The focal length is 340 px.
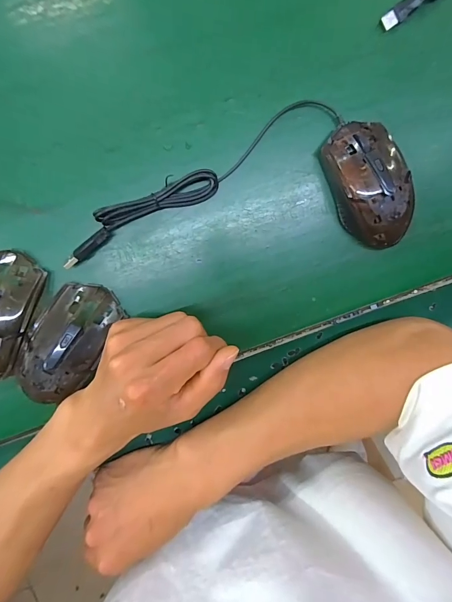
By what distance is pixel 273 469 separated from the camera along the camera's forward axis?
42.9cm

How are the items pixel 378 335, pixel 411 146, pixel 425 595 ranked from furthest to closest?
pixel 411 146
pixel 378 335
pixel 425 595

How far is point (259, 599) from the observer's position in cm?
27.1

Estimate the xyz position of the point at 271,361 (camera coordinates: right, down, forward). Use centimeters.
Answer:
(4.4, 5.5, 32.2)

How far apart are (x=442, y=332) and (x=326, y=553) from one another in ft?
0.624

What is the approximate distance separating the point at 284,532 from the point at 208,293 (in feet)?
0.697

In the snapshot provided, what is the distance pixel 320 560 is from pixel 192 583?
4.77 inches

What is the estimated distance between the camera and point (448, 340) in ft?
0.823

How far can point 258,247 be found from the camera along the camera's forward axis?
303 millimetres

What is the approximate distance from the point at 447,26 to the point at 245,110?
0.212 meters

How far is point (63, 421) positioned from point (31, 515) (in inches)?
2.74

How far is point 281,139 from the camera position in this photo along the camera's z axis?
287mm

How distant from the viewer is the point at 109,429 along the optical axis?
10.35 inches

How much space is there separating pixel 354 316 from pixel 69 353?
0.255m

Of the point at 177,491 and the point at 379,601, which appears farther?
the point at 177,491

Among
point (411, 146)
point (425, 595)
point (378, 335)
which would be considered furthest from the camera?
point (411, 146)

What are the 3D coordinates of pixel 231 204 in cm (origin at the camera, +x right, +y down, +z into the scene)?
(0.6, -8.9, 29.5)

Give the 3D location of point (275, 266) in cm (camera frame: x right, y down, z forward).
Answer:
(4.7, -3.4, 30.7)

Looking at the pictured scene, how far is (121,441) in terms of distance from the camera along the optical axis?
0.927 feet

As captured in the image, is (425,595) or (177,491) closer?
(425,595)

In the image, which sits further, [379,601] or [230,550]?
[230,550]

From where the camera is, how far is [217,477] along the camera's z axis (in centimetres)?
28.9

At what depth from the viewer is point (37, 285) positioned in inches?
11.51
